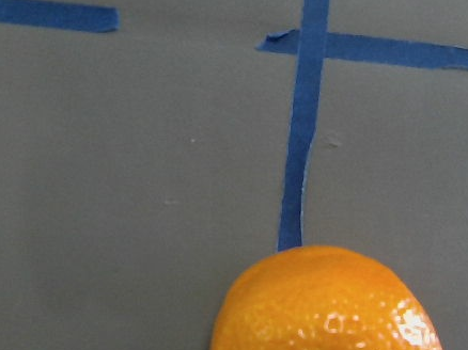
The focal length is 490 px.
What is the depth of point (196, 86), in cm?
18.3
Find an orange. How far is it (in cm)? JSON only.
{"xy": [315, 318], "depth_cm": 13.3}
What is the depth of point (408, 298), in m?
0.15
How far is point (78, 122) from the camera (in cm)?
18.1
